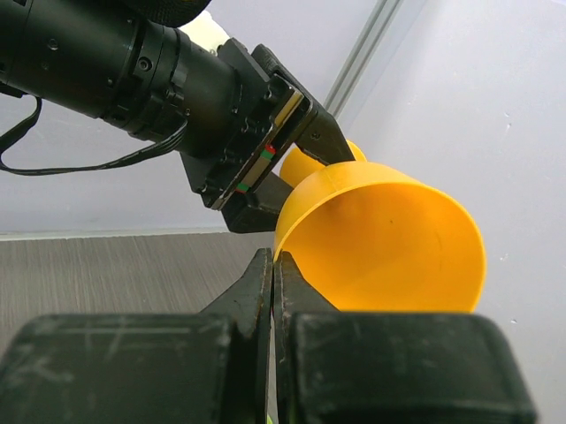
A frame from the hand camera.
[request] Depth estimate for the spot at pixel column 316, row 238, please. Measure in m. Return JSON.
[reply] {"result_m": 0.192}
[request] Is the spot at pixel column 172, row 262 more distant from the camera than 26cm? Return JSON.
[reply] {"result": true}
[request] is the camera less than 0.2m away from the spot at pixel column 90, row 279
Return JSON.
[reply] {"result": false}
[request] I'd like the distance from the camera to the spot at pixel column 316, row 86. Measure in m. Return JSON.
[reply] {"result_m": 0.673}
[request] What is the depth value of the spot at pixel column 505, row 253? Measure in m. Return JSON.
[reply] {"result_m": 0.489}
